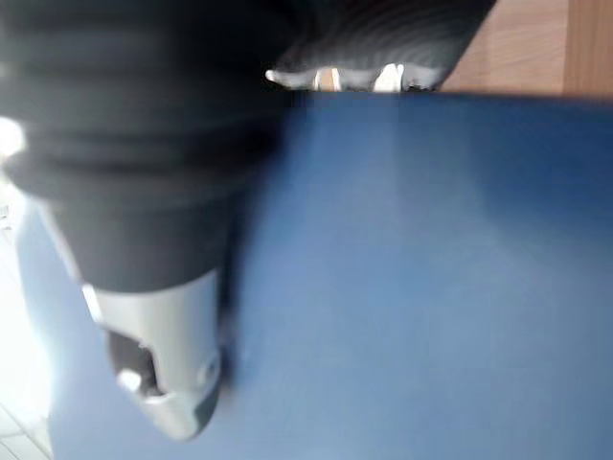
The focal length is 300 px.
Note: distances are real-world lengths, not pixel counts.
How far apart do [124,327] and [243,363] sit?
3.3 centimetres

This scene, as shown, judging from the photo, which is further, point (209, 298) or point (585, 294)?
point (209, 298)

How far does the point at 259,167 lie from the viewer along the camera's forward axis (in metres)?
0.07

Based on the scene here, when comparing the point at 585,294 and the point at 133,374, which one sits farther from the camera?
the point at 133,374

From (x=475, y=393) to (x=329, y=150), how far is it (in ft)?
0.19

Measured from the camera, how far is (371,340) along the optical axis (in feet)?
0.23

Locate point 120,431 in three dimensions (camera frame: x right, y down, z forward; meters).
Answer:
(-0.074, 0.080, 0.130)

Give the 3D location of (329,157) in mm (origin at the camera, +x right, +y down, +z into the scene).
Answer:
(8, -18, 63)

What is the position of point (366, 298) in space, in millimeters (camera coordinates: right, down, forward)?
(16, 12, 65)

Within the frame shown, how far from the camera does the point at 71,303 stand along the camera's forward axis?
12.6 centimetres

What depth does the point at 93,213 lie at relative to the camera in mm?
58

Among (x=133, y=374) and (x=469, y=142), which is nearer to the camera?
(x=469, y=142)

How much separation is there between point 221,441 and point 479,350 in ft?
0.28

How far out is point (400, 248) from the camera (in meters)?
0.06

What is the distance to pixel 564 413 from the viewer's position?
0.05 metres

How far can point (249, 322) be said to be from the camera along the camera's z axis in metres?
0.09

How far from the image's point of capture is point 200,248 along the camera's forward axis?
0.07 metres

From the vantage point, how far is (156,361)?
3.03 inches

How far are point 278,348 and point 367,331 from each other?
0.03 m

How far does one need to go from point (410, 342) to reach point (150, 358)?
0.06m

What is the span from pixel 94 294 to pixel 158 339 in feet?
0.06
